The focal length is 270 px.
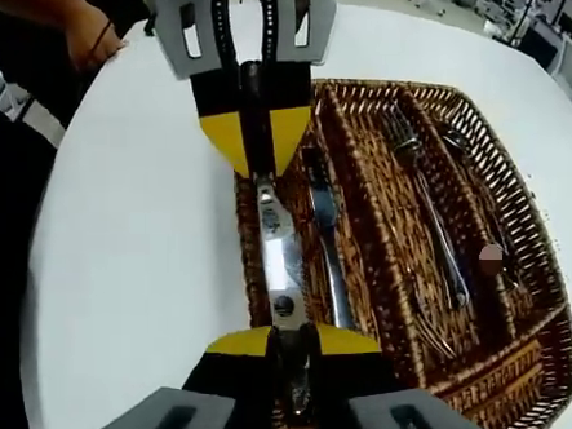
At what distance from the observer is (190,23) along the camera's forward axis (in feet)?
0.324

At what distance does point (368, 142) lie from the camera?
0.251 m

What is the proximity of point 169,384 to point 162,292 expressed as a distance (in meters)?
0.072

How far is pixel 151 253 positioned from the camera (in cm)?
20.2

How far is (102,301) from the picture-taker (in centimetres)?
17.9

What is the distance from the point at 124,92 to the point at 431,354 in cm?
44.5

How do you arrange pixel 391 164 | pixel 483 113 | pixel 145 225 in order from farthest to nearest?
pixel 483 113 > pixel 391 164 > pixel 145 225

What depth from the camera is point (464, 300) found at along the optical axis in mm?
174

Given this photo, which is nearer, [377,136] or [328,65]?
[377,136]

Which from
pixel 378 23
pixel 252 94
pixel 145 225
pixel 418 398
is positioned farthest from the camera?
pixel 378 23

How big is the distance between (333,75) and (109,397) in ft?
1.366

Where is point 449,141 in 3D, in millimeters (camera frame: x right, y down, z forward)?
(173, -76, 242)

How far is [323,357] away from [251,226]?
0.305 feet

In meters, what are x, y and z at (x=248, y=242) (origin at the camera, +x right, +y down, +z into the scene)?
(-0.021, 0.016, 0.154)

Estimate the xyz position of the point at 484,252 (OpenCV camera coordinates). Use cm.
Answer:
(14.8, 3.0, 16.3)

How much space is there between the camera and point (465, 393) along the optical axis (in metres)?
0.144

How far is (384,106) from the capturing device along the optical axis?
0.844 ft

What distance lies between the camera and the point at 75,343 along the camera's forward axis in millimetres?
159

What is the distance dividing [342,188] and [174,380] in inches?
7.94

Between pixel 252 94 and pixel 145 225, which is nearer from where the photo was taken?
pixel 252 94

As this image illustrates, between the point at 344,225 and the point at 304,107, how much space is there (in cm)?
11.1

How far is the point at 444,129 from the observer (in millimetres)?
253

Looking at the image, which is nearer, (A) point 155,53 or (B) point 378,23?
(A) point 155,53
